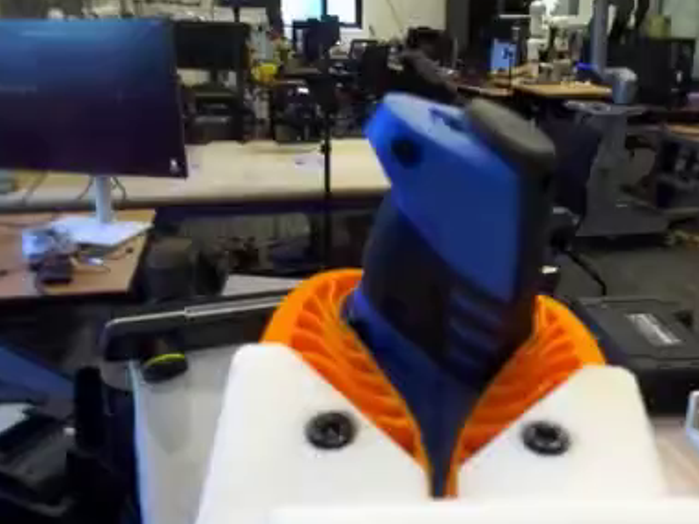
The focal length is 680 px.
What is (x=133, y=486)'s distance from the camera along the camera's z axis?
1.201 ft

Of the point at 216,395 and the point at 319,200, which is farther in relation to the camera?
the point at 319,200

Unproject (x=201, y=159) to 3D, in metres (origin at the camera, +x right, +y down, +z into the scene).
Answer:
(-0.576, -0.407, 2.745)

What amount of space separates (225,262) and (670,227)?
289.1 cm

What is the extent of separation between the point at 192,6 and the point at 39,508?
5669 millimetres

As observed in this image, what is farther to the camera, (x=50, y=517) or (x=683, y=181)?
(x=683, y=181)

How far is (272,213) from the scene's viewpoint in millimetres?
2336

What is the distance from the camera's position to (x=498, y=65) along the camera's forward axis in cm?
550.9

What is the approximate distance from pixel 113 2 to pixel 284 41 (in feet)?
4.433

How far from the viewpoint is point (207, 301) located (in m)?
0.347

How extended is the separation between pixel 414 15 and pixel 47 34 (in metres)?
4.886

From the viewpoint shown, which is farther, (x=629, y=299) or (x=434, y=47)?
(x=434, y=47)

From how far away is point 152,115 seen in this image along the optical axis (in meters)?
1.635

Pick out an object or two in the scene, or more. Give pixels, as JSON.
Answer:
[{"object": "blue screwdriver", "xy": [458, 242]}]

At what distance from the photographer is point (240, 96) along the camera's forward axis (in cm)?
446.9

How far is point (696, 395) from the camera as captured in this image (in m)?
0.728

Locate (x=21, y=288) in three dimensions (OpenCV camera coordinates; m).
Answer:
(-0.659, 0.053, 1.454)

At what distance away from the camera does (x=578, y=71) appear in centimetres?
472.0
